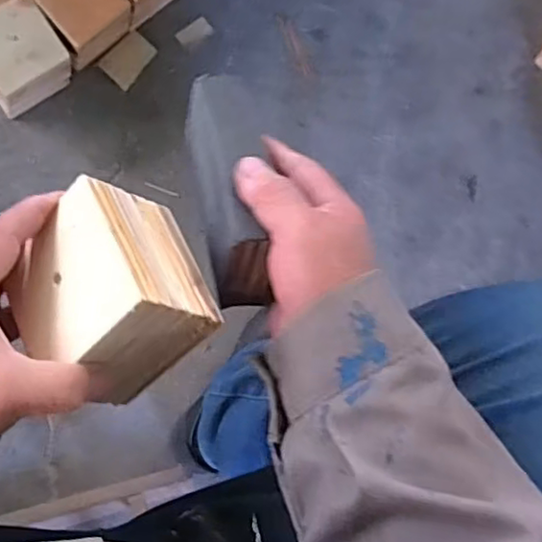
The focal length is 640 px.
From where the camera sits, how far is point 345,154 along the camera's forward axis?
91.6 cm

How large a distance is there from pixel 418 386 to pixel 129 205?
190 millimetres

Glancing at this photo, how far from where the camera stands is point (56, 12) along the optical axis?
770 mm

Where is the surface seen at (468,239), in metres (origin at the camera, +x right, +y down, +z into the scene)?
(0.269, -0.041, 0.942)

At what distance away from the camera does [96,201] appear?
0.342 meters

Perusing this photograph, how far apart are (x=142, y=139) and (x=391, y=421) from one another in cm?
61.0

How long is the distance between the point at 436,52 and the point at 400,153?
6.74 inches

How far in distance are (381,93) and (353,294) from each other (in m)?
0.644

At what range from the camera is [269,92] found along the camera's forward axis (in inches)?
35.19

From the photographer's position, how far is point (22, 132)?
798 mm

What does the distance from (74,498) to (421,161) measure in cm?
64.3

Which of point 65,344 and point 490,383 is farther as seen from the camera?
point 490,383

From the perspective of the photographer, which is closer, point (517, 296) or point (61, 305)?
point (61, 305)

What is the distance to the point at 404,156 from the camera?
925mm

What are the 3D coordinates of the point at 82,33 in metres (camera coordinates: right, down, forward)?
(-0.232, -0.290, 0.780)

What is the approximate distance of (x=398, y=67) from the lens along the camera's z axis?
0.948 m

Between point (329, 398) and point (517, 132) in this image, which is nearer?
point (329, 398)

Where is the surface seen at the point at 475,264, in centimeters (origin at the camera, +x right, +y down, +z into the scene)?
(27.5, -0.7, 93.0)

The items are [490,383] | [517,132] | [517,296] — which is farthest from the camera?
[517,132]

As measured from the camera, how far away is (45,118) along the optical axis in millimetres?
804

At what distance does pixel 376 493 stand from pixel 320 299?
0.103 metres

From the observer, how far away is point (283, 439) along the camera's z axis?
37.7cm

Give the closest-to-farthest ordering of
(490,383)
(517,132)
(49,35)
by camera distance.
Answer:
(490,383), (49,35), (517,132)
